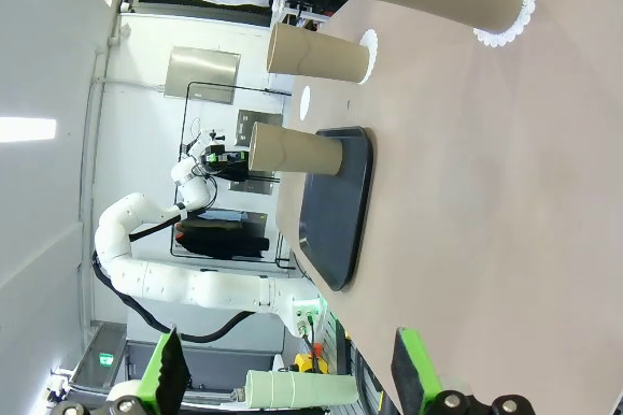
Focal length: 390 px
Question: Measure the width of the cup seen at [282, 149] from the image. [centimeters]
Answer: 6.9 centimeters.

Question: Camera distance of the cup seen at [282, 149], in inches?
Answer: 25.3 inches.

